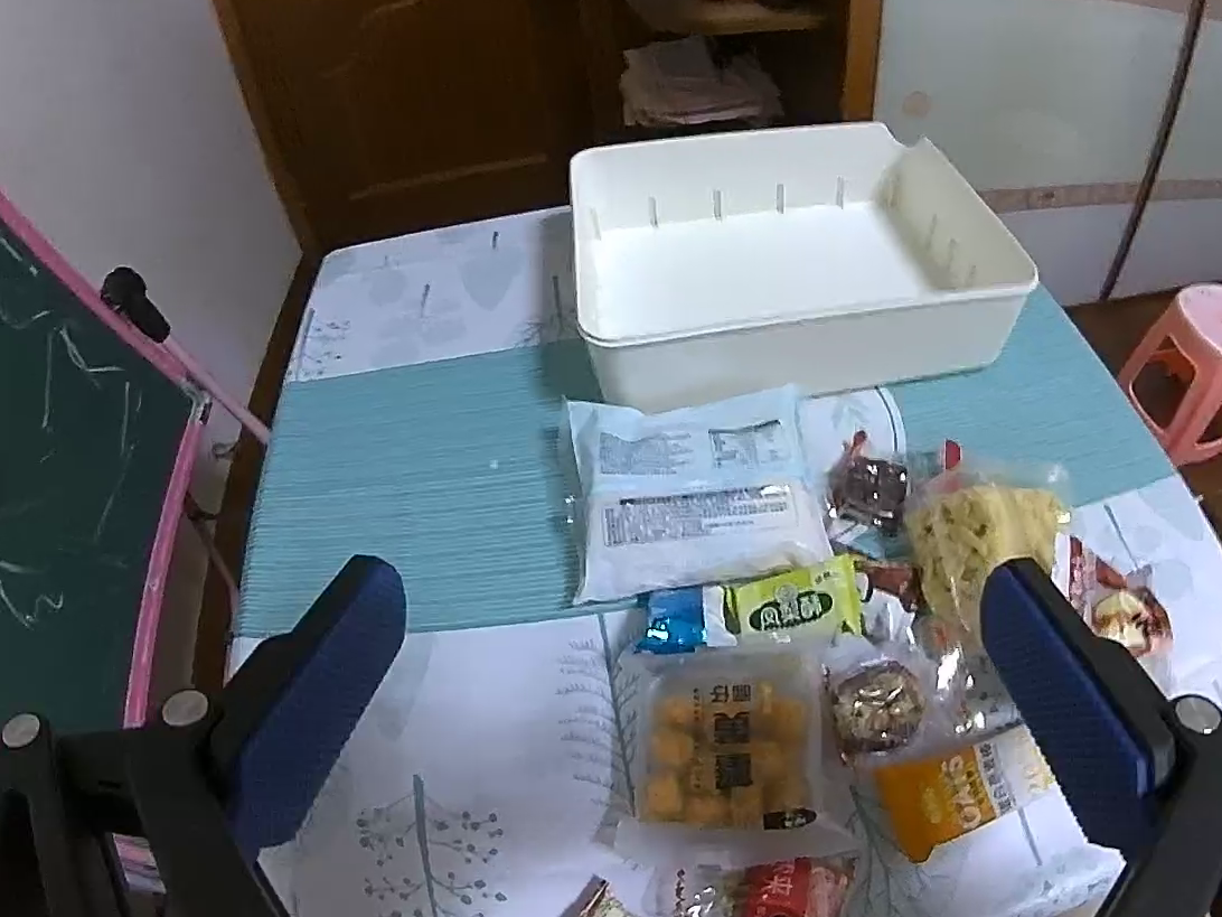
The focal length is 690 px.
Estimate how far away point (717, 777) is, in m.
0.271
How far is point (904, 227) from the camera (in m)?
0.613
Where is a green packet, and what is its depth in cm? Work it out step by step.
Pixel: (804, 601)
Endpoints: (722, 616), (858, 592)
Span in the image = sqrt((858 - 722)^2 + (616 - 592)^2) = 138 px
Actual span ≈ 7.4 cm
Distance from the camera = focal length * actual span / span in the image = 690 * 7.4 / 138 = 37.0 cm
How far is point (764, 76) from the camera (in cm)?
133.0
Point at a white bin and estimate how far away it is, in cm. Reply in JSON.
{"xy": [823, 259], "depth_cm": 58.9}
